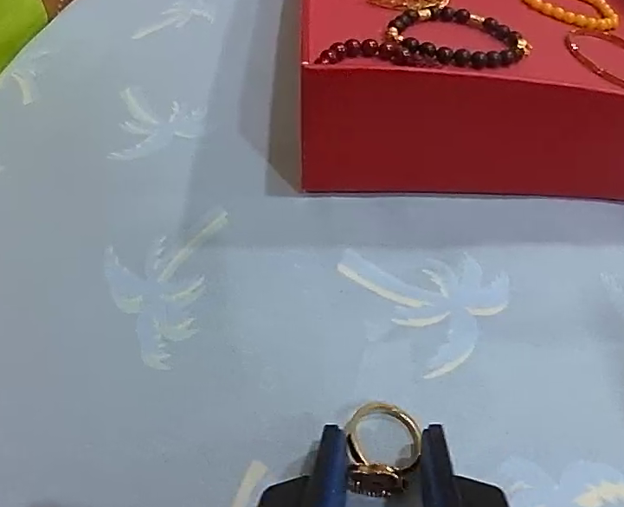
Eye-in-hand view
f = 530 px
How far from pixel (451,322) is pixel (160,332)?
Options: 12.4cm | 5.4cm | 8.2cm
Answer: 8.2cm
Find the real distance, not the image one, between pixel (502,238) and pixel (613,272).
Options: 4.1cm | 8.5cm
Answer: 4.1cm
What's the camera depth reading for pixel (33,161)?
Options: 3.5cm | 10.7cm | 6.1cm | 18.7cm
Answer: 18.7cm
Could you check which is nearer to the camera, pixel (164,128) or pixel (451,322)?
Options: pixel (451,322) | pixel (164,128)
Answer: pixel (451,322)
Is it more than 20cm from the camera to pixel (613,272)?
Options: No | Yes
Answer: No
